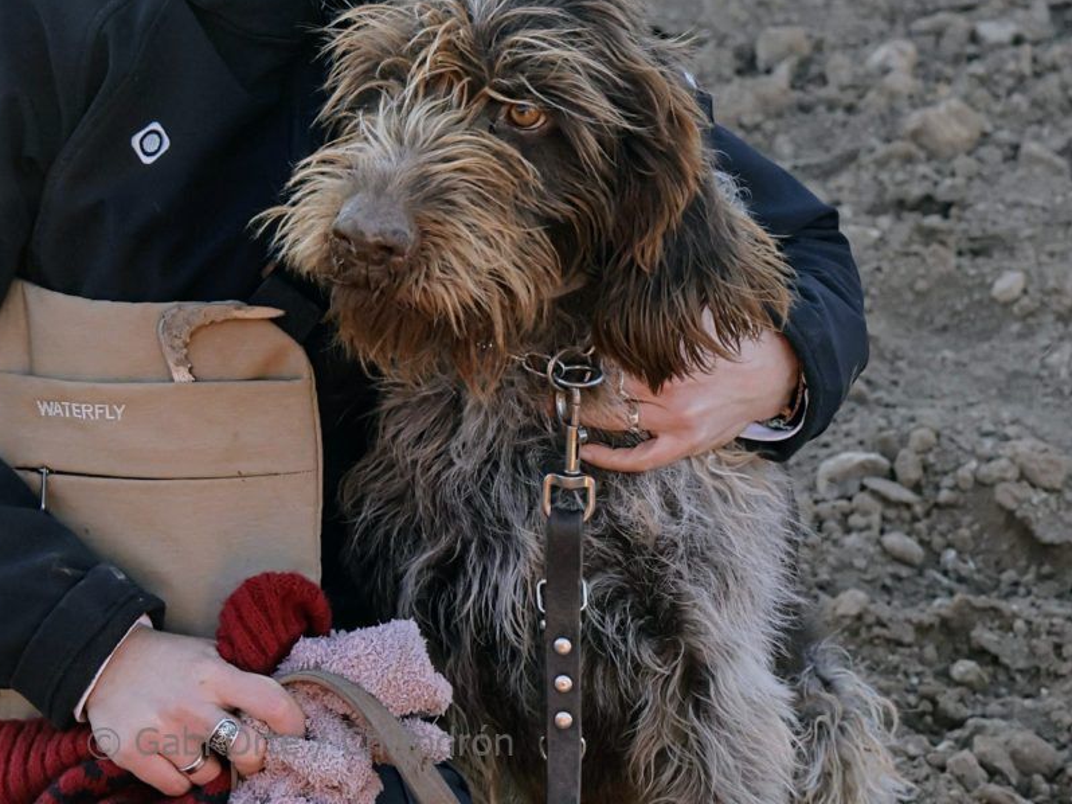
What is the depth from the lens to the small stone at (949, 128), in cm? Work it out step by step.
Edges: (902, 128), (986, 128)
True size across the view: about 22.9 cm
Size in pixels = 986 - 902 = 84 px
Focal length: about 1770 px
Depth = focal length * true size / size in pixels = 1770 * 22.9 / 84 = 482.5 cm
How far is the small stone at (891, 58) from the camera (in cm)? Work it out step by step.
Edges: (865, 59), (918, 59)
True size across the view: about 15.1 cm
Size in pixels = 918 - 865 = 53 px
Depth = focal length * true size / size in pixels = 1770 * 15.1 / 53 = 504.3 cm
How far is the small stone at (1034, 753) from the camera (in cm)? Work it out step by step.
Edges: (1007, 735), (1059, 769)
True size across the view: about 12.1 cm
Size in pixels = sqrt((1059 - 1007)^2 + (769 - 735)^2) = 62 px
Depth = focal length * true size / size in pixels = 1770 * 12.1 / 62 = 345.4 cm
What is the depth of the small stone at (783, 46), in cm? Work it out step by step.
Edges: (754, 60), (812, 37)
True size across the view: about 18.2 cm
Size in pixels = sqrt((812 - 754)^2 + (60 - 37)^2) = 62 px
Depth = focal length * true size / size in pixels = 1770 * 18.2 / 62 = 519.6 cm
